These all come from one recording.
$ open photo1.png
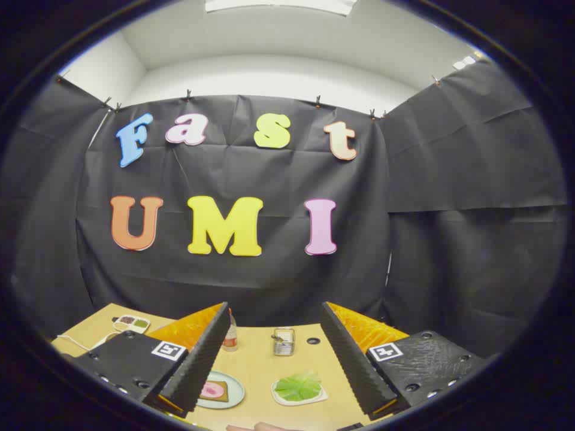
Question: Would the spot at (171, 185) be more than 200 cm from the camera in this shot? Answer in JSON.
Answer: {"value": false}

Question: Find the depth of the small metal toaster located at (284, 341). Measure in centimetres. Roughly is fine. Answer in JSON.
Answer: {"value_cm": 53}

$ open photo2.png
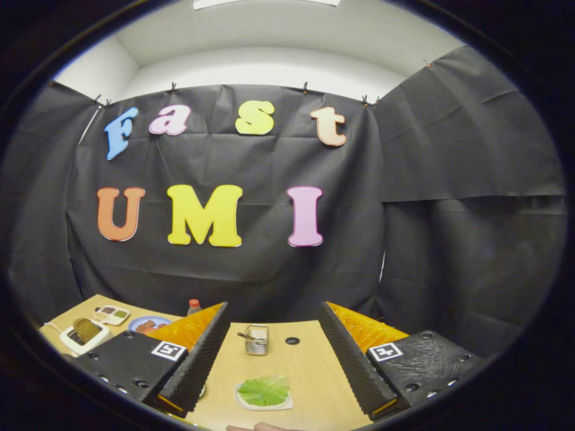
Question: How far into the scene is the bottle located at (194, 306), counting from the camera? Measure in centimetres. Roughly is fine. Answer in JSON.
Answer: {"value_cm": 46}

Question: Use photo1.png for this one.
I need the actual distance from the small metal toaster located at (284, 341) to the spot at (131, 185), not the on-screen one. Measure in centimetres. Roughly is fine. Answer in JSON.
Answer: {"value_cm": 104}

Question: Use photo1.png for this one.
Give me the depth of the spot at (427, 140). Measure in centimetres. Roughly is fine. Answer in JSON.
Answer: {"value_cm": 67}

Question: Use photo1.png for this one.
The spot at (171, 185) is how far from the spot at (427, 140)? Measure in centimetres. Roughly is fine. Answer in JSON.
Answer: {"value_cm": 126}

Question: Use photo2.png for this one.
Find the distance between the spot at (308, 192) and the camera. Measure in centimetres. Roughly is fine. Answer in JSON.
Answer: {"value_cm": 86}

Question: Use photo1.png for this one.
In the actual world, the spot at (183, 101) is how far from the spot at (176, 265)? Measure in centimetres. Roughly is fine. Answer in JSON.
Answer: {"value_cm": 102}

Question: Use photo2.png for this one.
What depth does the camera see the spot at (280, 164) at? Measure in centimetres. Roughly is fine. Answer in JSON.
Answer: {"value_cm": 86}

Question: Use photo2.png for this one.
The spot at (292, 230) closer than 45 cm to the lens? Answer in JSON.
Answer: {"value": false}

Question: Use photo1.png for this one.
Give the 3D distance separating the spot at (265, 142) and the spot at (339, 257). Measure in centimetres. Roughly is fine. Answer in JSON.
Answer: {"value_cm": 75}

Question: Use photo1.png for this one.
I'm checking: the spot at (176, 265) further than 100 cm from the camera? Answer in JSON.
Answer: {"value": false}

